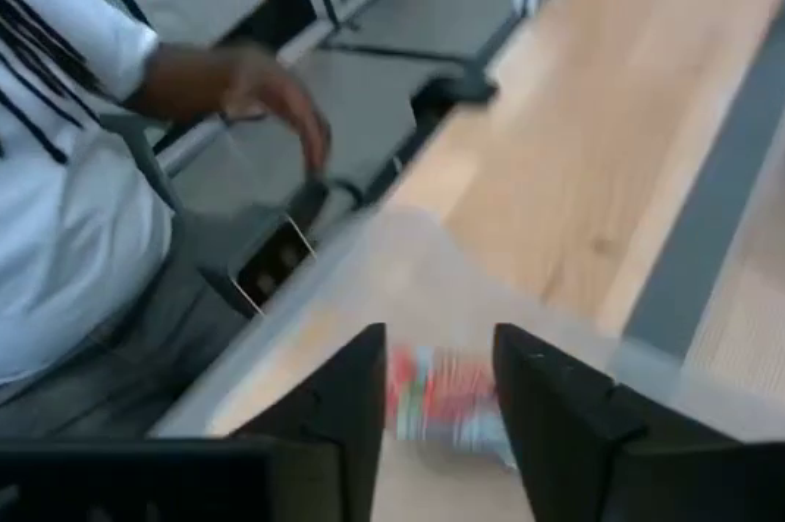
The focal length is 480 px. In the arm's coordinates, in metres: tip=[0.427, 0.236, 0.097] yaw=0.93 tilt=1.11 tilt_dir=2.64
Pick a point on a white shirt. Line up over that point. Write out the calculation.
White shirt: at (49, 230)
Going straight down, the gripper lands at: (491, 478)
Offset right in the picture: about -0.346 m
Offset up in the picture: about 0.228 m
Picture right, in the arm's axes = (cos(yaw), sin(yaw)) = (cos(0.93), sin(0.93)) = (0.598, 0.802)
Picture up, in the arm's axes = (-sin(yaw), cos(yaw)) = (-0.802, 0.598)
Move = offset right * picture right + offset up * picture up = -0.346 * (0.598, 0.802) + 0.228 * (-0.802, 0.598) = (-0.390, -0.141) m
Target = tip + move = (0.427, 0.236) + (-0.390, -0.141) = (0.037, 0.095) m
Length of the move = sqrt((-0.390)^2 + (-0.141)^2) = 0.415 m
Lined up to begin with (within 0.02 m)? 0.415 >= 0.02, so no
